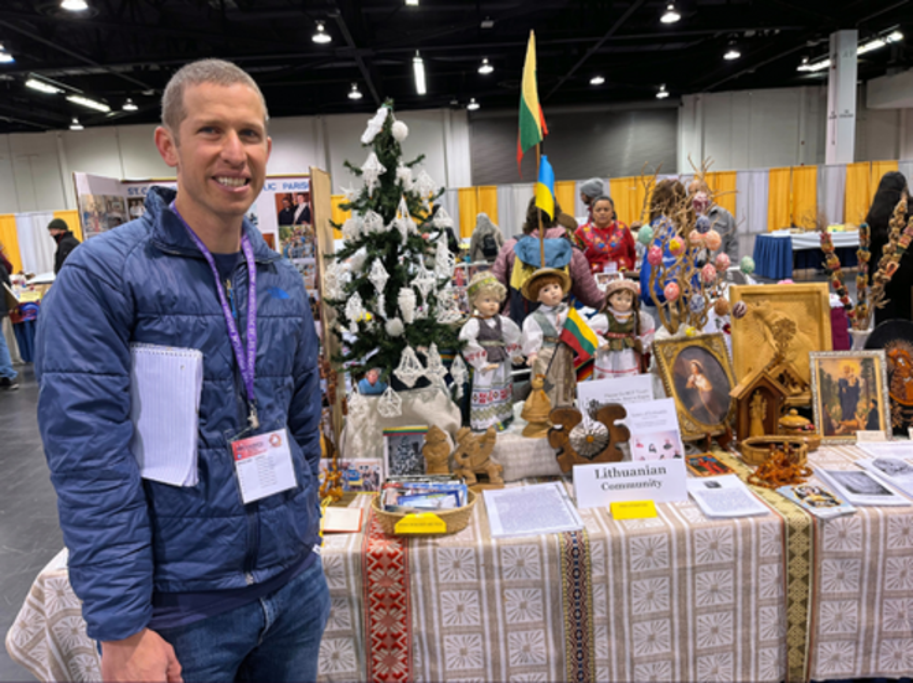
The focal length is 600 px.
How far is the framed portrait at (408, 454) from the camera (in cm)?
203.3
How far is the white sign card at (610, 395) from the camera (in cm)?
200.6
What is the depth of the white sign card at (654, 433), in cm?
194.0
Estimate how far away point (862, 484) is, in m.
1.843
